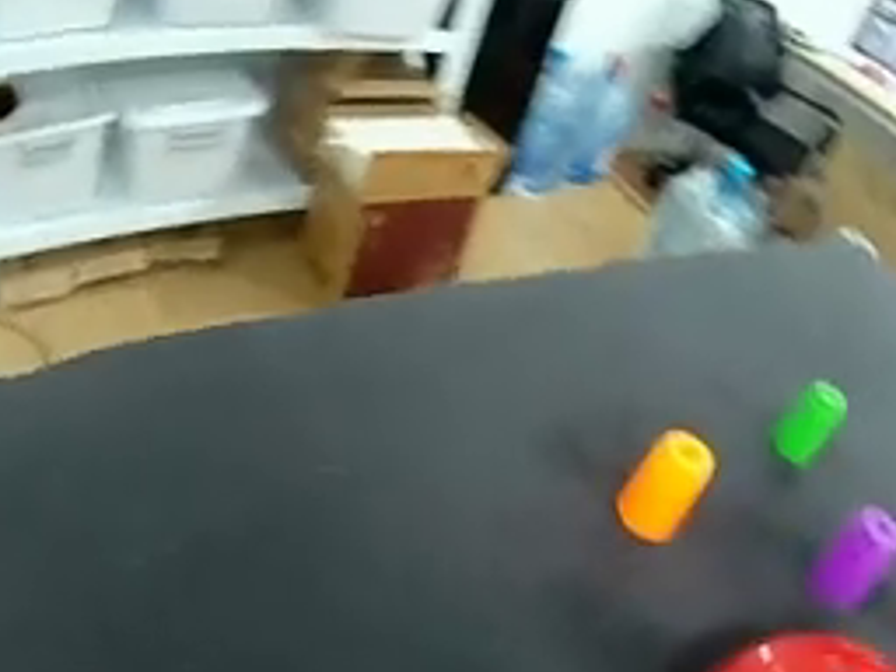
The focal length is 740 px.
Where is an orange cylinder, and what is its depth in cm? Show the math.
Pixel: (670, 477)
Endpoints: (633, 535), (697, 438)
Span in the image = √((697 - 633)² + (535 - 438)²) = 116 px
Physical span ≈ 6.1 cm
Depth = focal length × physical span / span in the image = 740 × 6.1 / 116 = 38.9 cm
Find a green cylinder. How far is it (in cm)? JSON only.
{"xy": [810, 425], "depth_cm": 47.1}
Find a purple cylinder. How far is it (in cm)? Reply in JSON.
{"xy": [866, 547], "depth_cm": 38.7}
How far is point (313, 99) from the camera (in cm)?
157.9
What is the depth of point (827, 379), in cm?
57.8
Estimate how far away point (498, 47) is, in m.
2.073
